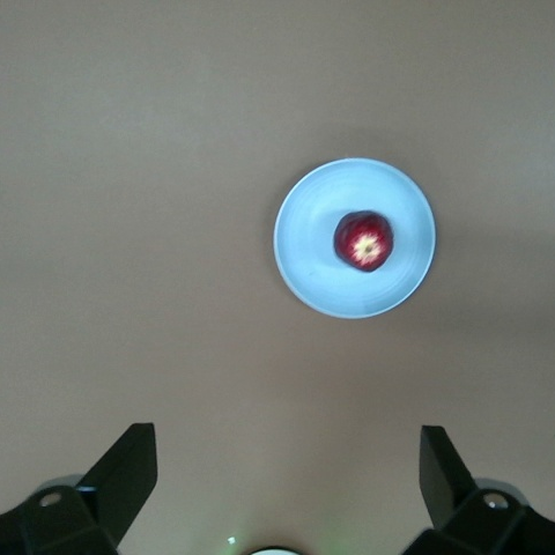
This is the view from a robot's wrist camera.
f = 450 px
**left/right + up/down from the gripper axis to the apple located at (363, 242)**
The sideways and vertical offset from the gripper's axis to the apple located at (363, 242) is 6.3 centimetres to the right and 7.7 centimetres up.

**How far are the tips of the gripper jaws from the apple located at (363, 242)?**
From the fingertips, the distance to the apple located at (363, 242) comes to 35.6 centimetres.

